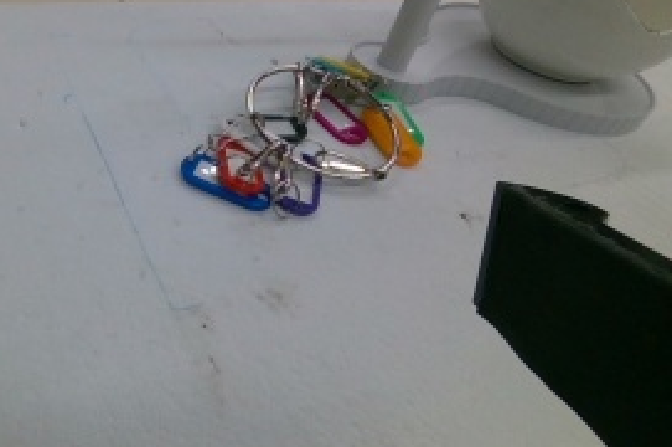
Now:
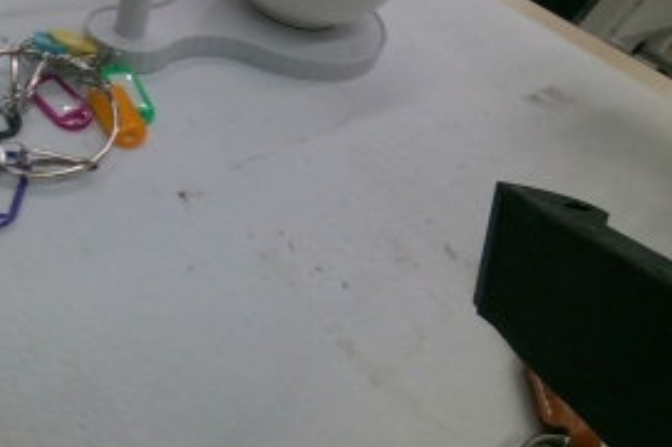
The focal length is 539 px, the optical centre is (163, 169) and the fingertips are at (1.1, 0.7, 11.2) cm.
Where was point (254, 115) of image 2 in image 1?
[519, 155]
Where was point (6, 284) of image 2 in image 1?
[317, 263]
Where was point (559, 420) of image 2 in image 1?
out of view
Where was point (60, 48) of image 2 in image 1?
[338, 71]
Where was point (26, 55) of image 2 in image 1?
[309, 73]
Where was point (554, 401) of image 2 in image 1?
out of view
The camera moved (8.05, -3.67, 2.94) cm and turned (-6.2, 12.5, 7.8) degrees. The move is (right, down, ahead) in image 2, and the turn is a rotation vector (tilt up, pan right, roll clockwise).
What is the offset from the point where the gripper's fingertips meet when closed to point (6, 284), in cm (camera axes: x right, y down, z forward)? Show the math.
In image 1: (317, 263)
Lens distortion: small
Without the rotation = (317, 263) rotated by (6.2, -12.5, -7.8) degrees = (201, 188)
Parallax in x = 201 - 6 = 195 px
Pixels from centre = 201 - 163 = 38 px
Depth = (focal length · move right - pixels from centre · move ahead) / parallax = (539 · 8.05 - 38 · 2.94) / 195 = (4338.95 - 111.72) / 195 = 4227.23 / 195 = 21.7 cm
Right of the camera = (x - centre x) · depth / focal length = (6 - 163) · 21.7 / 539 = -6.3 cm
Down from the camera = (y - centre y) · depth / focal length = (284 - 169) · 21.7 / 539 = 4.6 cm
Offset = (right, down, depth) - fingertips = (-6.3, 4.6, 21.7) - (1.1, 0.7, 11.2) = (-7.4, 3.9, 10.5) cm
Between the fingers? no
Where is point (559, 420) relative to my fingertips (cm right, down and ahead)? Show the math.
In image 1: out of view, so can't triangulate
Depth ≈ 21.0 cm
Right of the camera ≈ 15.6 cm
Down from the camera ≈ 9.9 cm
Offset = (right, down, depth) - fingertips = (15.6, 9.9, 21.0) - (1.1, 0.7, 11.2) = (14.5, 9.2, 9.8) cm
Between the fingers? no
